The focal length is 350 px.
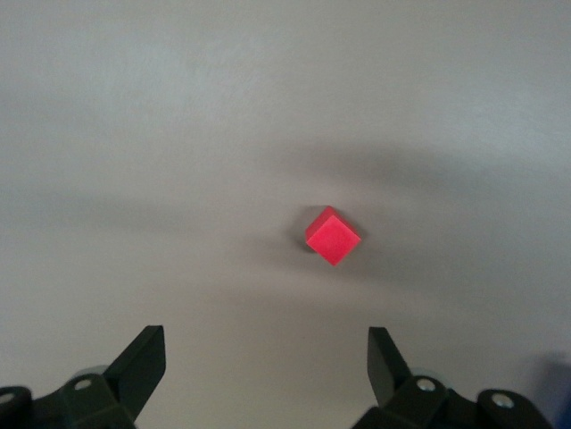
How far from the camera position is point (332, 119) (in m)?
0.314

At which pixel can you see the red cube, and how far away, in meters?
[332,236], 0.289 meters

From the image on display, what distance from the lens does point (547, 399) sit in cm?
37.5

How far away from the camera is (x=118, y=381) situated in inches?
4.48

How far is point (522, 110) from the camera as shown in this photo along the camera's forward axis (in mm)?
303

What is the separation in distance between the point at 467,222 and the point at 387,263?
85mm

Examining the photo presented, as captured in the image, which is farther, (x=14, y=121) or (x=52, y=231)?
(x=52, y=231)

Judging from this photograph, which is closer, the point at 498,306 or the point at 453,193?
the point at 453,193

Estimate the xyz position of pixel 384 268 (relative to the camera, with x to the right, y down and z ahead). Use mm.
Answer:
(96, 50, 346)

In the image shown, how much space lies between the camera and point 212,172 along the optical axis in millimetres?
330

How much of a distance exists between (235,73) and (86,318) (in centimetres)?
29.9

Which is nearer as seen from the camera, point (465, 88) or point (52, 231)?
point (465, 88)

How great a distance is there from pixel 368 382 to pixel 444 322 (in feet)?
0.352

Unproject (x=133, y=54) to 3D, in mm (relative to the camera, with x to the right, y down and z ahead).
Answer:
(-136, -144, 300)

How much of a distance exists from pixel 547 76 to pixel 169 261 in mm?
387

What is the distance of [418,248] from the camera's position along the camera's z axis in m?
0.338

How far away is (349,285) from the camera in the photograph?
1.159ft

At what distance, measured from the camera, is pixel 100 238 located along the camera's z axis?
346mm
